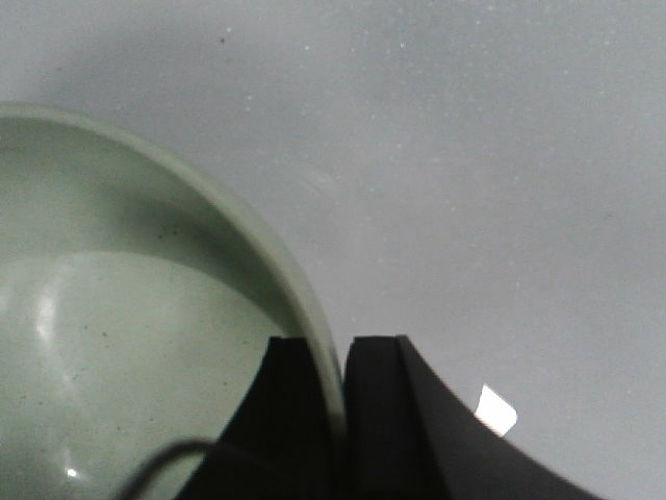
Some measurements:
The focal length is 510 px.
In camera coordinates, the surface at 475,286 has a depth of 15.0 cm.
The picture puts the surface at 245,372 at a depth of 15.3 cm.
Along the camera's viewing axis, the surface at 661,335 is 14.2 cm out.
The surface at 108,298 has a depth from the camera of 15.6 cm.
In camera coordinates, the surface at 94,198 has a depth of 14.7 cm.
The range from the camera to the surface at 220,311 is 15.4 cm.
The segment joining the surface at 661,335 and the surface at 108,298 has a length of 15.9 cm.
